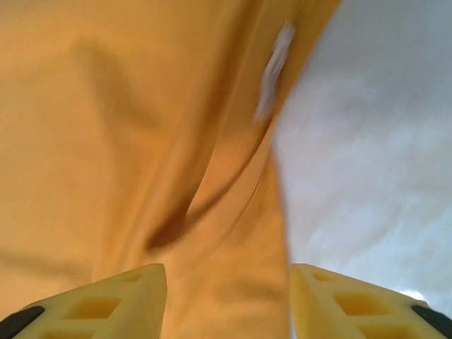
How far away along the pointing direction is the orange cloth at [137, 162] from the gripper fingertips, in mm? Leave out the unit.
104
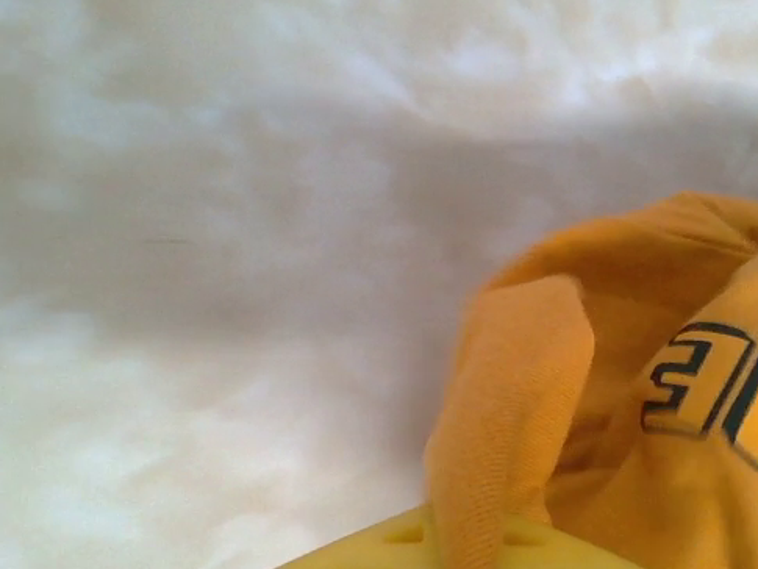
How far away along the pointing direction is the t-shirt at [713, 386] from the gripper fingertips, in mm? Leave out the unit.
47
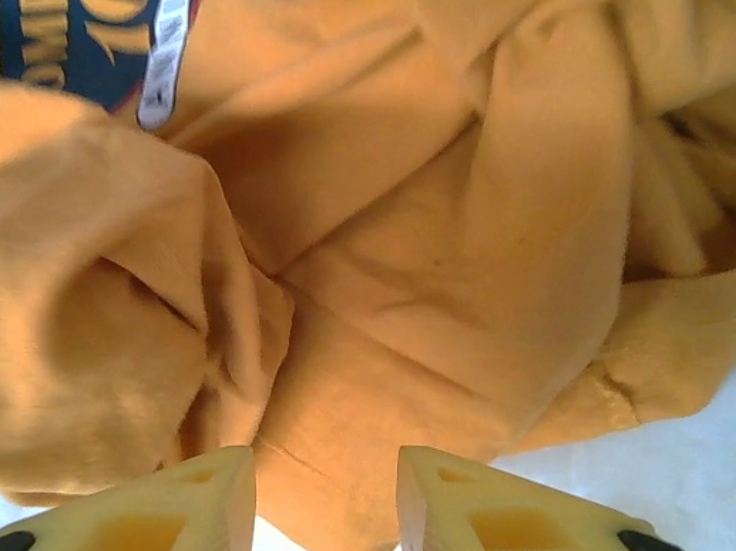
How far away along the pointing direction is the white strip from the gripper fingertips, in mm? Leave out the unit.
147
